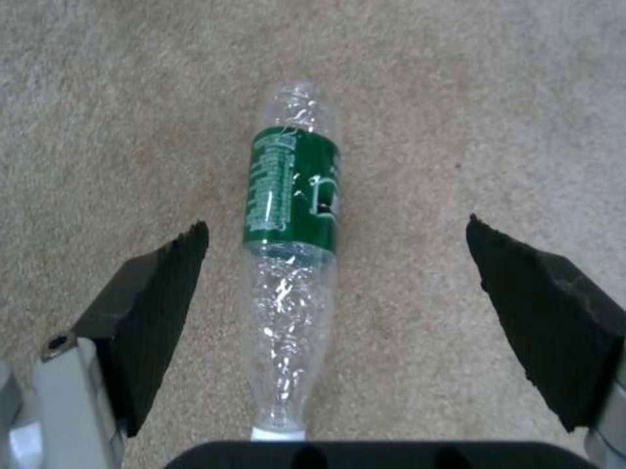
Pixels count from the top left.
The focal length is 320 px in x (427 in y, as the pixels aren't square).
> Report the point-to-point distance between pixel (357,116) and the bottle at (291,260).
130 millimetres.
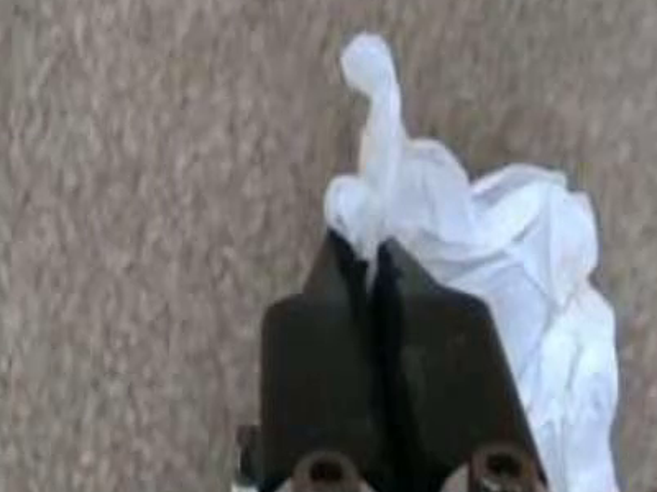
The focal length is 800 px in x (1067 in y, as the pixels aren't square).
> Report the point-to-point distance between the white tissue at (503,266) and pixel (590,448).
28 millimetres.
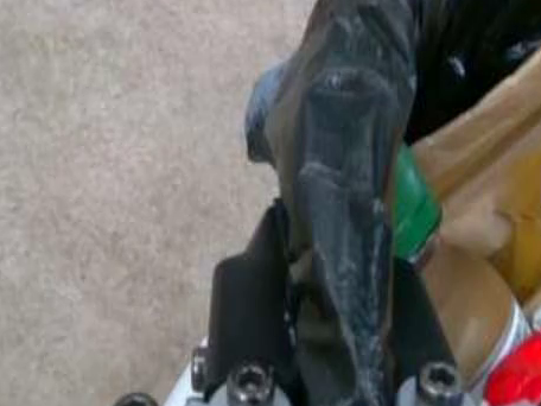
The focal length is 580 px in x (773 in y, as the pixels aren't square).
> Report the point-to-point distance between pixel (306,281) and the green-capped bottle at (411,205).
54 millimetres.
